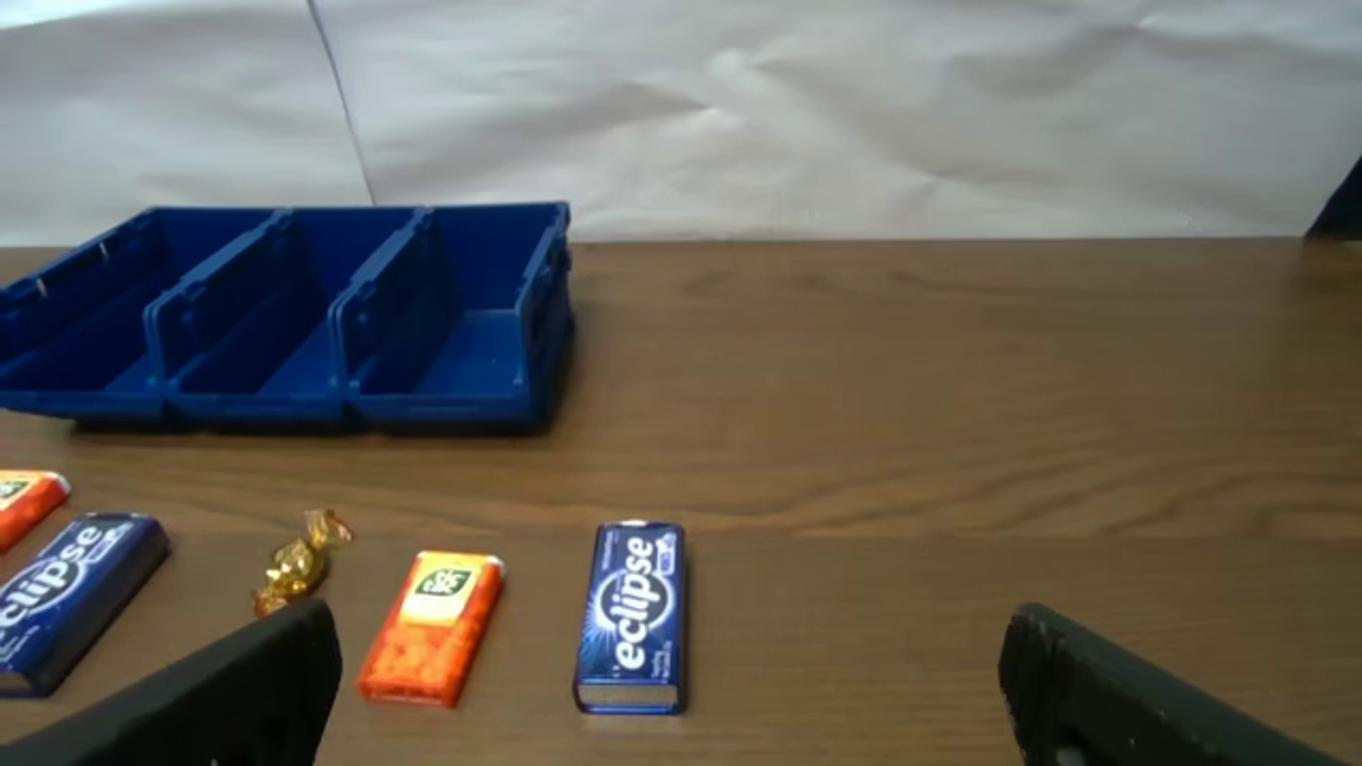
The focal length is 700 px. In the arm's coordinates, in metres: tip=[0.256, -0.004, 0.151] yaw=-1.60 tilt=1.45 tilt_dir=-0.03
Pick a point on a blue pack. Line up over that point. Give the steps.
Blue pack: pixel (633, 613)
Spot straight below the gripper: below the image
Offset right in the image ≈ -0.023 m
Offset up in the image ≈ 0.104 m
Image right, in the arm's axes = (cos(yaw), sin(yaw)) = (cos(-1.60), sin(-1.60)) = (-0.029, -1.000)
Image up, in the arm's axes = (-sin(yaw), cos(yaw)) = (1.000, -0.029)
Move = offset right · image right + offset up · image up = -0.023 · (-0.029, -1.000) + 0.104 · (1.000, -0.029) = (0.105, 0.020) m
Target = tip + move = (0.256, -0.004) + (0.105, 0.020) = (0.361, 0.016) m
Distance to move = √(0.105² + 0.020²) = 0.107 m
Lined up before moving (within 0.02 m)? 0.107 ≥ 0.02, so no
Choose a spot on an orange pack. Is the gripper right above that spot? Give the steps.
Orange pack: pixel (437, 624)
Spot straight below the gripper: below the image
Offset right in the image ≈ -0.102 m
Offset up in the image ≈ 0.106 m
Image right, in the arm's axes = (cos(yaw), sin(yaw)) = (cos(-1.60), sin(-1.60)) = (-0.029, -1.000)
Image up, in the arm's axes = (-sin(yaw), cos(yaw)) = (1.000, -0.029)
Move = offset right · image right + offset up · image up = -0.102 · (-0.029, -1.000) + 0.106 · (1.000, -0.029) = (0.109, 0.099) m
Target = tip + move = (0.256, -0.004) + (0.109, 0.099) = (0.365, 0.095) m
Distance to move = √(0.109² + 0.099²) = 0.147 m
Lined up (within 0.02 m)? 0.147 ≥ 0.02, so no
